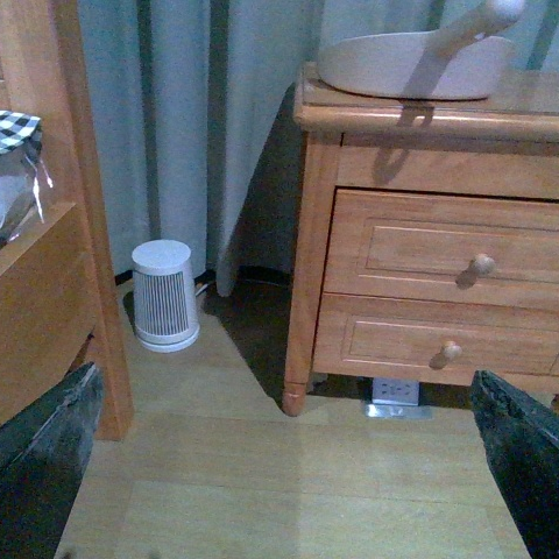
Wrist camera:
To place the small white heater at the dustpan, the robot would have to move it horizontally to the right in the image.
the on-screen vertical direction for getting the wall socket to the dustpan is up
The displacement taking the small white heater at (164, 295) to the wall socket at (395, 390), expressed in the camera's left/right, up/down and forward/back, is 16.0 inches to the right, 6.5 inches down and 1.6 inches back.
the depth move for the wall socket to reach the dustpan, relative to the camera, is closer
